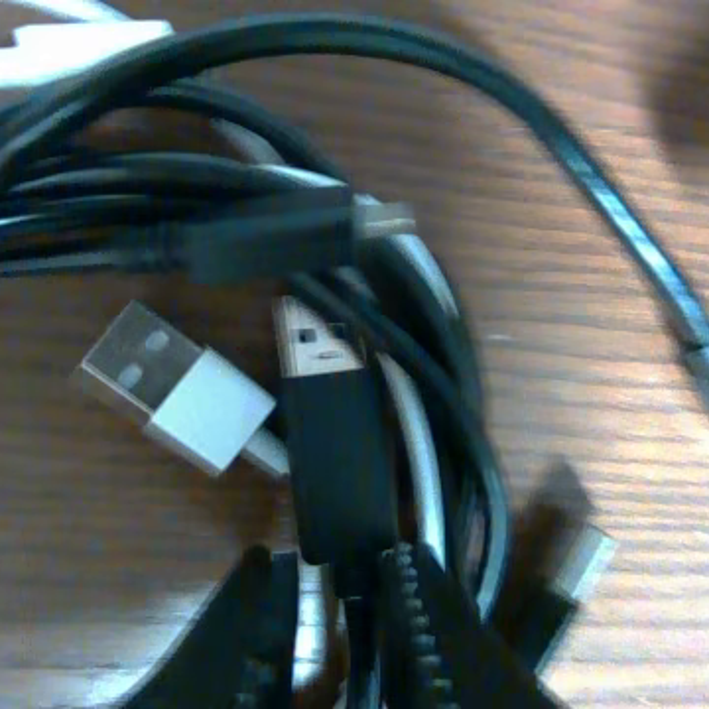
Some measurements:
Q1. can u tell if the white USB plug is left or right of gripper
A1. left

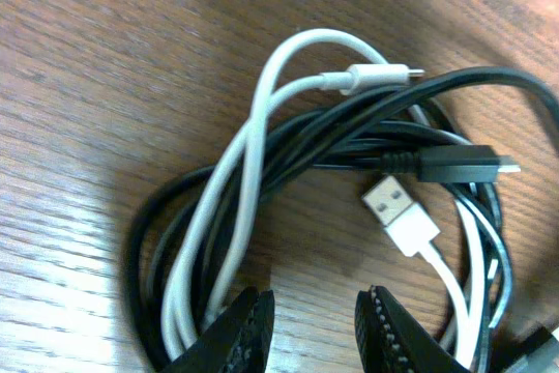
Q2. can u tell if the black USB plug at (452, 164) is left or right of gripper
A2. right

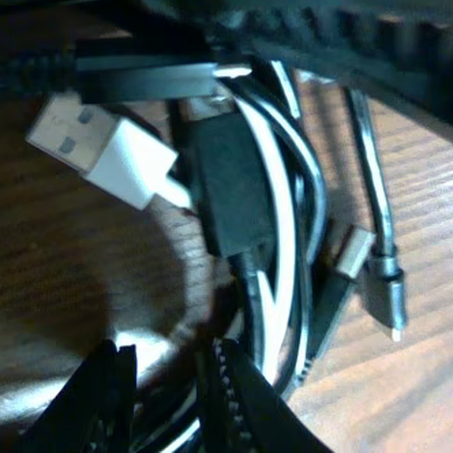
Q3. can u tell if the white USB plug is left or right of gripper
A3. left

